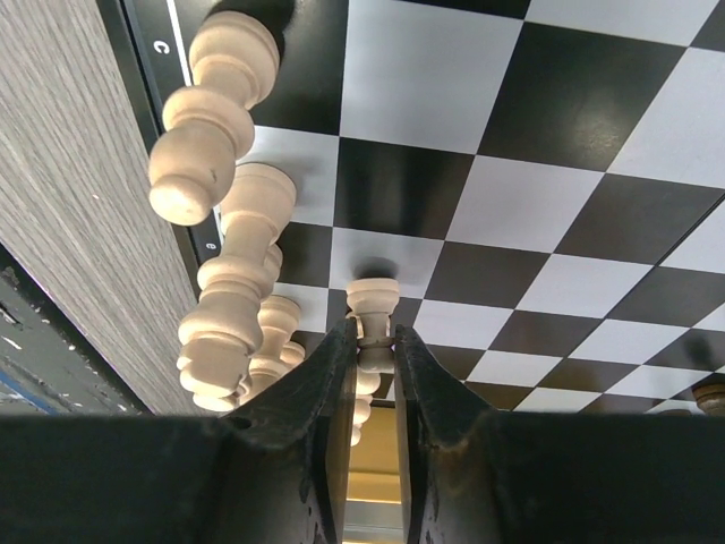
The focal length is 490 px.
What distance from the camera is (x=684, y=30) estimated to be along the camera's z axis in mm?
86

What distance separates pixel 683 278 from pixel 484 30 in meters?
0.10

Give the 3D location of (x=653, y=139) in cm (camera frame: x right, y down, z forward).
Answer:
(6.4, -2.9, 10.5)

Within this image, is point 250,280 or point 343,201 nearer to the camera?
point 250,280

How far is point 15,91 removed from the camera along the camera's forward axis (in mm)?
130

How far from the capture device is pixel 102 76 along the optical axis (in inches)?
4.88

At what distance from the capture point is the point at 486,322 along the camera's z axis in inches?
6.84

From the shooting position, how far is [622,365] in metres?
0.20

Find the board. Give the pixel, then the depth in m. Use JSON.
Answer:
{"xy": [535, 203], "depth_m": 0.124}

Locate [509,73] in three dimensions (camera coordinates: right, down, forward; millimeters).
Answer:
(29, -39, 96)

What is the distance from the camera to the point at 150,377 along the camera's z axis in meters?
0.28

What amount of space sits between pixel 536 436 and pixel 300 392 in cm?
6.1

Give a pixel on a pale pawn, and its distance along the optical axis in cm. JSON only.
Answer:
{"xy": [373, 296], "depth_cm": 14.6}

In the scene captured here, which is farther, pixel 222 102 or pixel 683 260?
pixel 683 260

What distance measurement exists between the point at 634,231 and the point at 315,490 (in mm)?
112

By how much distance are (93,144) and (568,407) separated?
22.7 cm

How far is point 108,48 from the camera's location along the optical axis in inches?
4.63

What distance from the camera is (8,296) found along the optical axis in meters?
0.22
